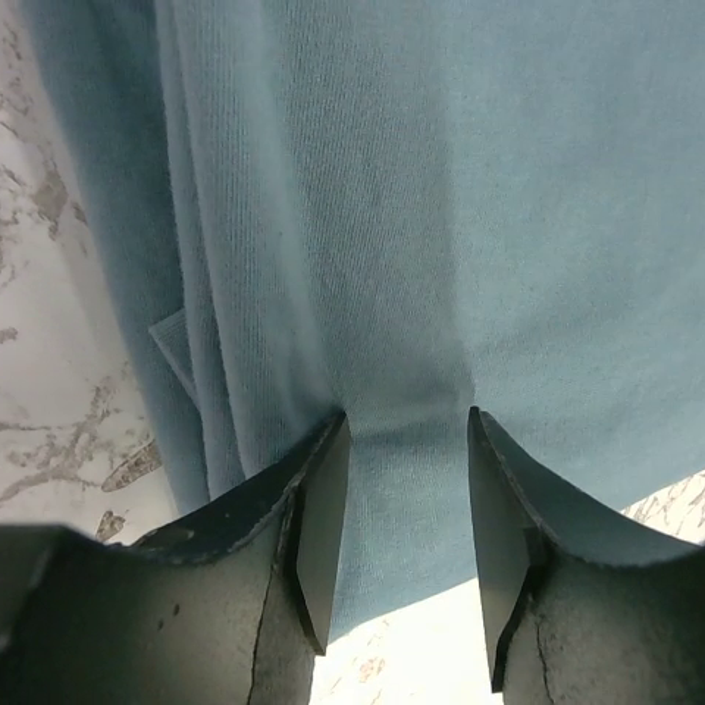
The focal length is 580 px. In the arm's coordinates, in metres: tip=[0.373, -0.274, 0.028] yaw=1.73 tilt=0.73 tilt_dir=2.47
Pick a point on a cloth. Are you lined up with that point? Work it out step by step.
Cloth: pixel (557, 213)
Going straight down, the gripper lands at: (399, 423)
Gap right in the picture ~ 0.050 m
Gap up in the picture ~ 0.050 m
Picture right, in the arm's axes = (cos(yaw), sin(yaw)) = (cos(1.73), sin(1.73)) = (-0.159, 0.987)
Picture up, in the arm's axes = (-sin(yaw), cos(yaw)) = (-0.987, -0.159)
Move = gap right * picture right + gap up * picture up = 0.050 * (-0.159, 0.987) + 0.050 * (-0.987, -0.159) = (-0.057, 0.041) m
New position = tip + move = (0.373, -0.274) + (-0.057, 0.041) = (0.316, -0.233) m
Length of the move = sqrt((-0.057)**2 + 0.041**2) = 0.070 m
Lined up (within 0.02 m)? 0.070 >= 0.02, so no
